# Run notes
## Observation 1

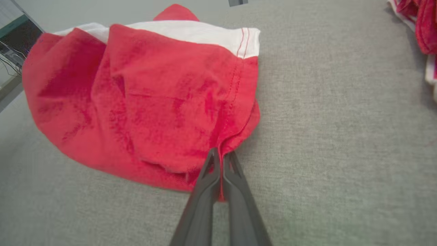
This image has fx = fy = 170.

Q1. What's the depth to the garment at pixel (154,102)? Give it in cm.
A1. 12.3

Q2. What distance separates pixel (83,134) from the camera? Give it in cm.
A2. 14.6

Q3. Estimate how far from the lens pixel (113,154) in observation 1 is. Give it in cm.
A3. 12.8

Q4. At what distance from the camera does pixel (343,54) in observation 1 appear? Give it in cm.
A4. 13.7

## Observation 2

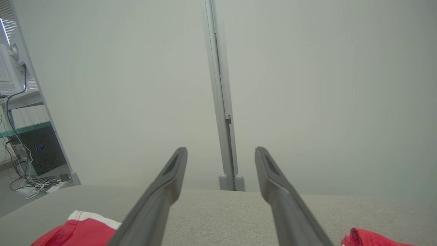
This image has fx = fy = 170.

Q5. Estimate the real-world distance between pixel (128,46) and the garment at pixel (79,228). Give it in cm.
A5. 70.1

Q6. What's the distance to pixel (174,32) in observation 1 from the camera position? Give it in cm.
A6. 14.2

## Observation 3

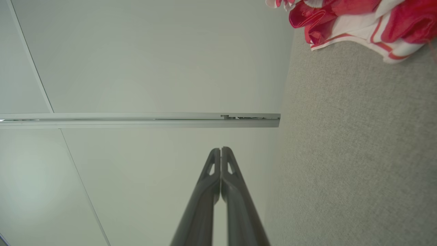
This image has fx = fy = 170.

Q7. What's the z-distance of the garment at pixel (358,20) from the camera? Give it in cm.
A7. 15.1

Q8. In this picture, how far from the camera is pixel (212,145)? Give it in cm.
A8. 79.9

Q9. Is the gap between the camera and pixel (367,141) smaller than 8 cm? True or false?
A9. false

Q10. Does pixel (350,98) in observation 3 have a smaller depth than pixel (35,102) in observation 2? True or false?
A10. true

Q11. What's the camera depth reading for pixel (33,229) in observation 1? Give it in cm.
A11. 14.9

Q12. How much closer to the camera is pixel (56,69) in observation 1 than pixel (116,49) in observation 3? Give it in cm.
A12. 49.7

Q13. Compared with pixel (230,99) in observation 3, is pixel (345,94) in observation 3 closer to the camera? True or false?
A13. true

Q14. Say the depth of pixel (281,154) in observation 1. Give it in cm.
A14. 10.7

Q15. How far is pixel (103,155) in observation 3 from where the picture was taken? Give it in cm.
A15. 82.7

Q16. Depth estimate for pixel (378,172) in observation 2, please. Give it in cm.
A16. 57.9

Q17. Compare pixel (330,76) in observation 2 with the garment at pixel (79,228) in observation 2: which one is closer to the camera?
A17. garment at pixel (79,228) in observation 2

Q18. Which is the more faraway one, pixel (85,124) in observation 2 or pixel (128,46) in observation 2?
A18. pixel (85,124) in observation 2

